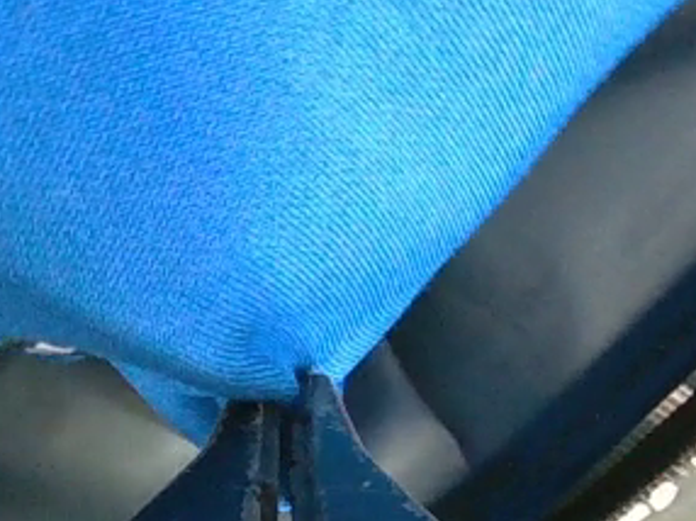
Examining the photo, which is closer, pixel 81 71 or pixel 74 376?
pixel 81 71

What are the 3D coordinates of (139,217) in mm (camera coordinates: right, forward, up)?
(-26, 117, 5)

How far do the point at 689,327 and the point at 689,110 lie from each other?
0.126ft

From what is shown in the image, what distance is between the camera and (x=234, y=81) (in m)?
0.117

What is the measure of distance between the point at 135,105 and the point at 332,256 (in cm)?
3.3

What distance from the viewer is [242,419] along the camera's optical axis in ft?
0.395

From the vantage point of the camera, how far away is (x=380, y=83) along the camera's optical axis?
125 mm

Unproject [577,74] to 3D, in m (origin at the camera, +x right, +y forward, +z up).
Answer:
(0.033, 0.141, 0.027)

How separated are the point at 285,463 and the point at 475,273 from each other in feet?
0.265

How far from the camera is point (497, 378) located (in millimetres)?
171

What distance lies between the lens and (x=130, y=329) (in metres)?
0.121

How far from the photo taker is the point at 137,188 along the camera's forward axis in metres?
0.117

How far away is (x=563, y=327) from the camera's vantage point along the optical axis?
167mm

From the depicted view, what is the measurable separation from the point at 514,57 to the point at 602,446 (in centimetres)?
6.6

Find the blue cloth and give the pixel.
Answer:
(227,10)

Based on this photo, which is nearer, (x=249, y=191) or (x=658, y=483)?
(x=249, y=191)

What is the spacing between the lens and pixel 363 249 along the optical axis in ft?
0.428

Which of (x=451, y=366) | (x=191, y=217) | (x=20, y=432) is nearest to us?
(x=191, y=217)
